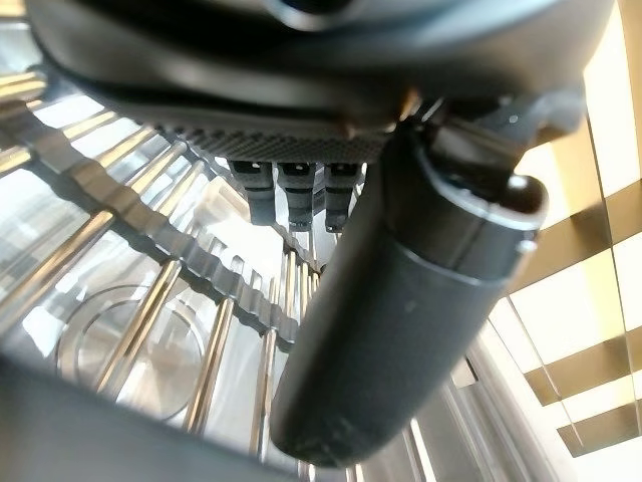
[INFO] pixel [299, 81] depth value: 0.046 m
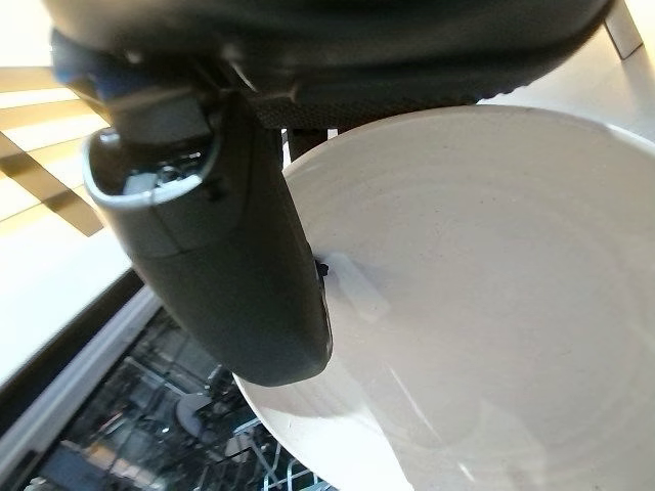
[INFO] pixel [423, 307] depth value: 0.128 m
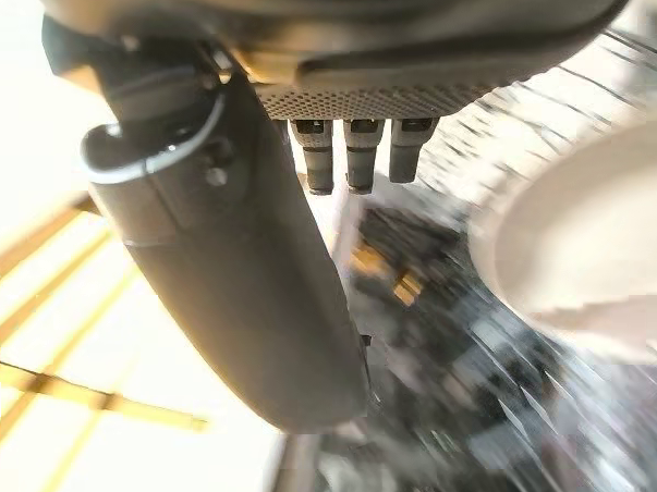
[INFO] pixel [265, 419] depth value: 0.077 m
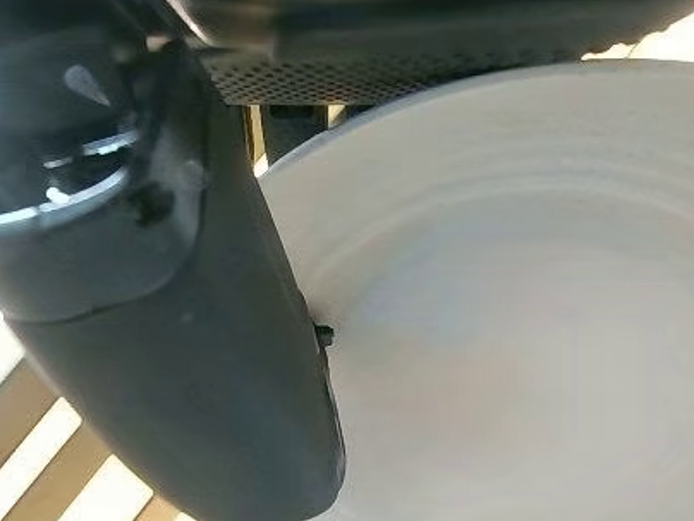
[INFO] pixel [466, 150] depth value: 0.087 m
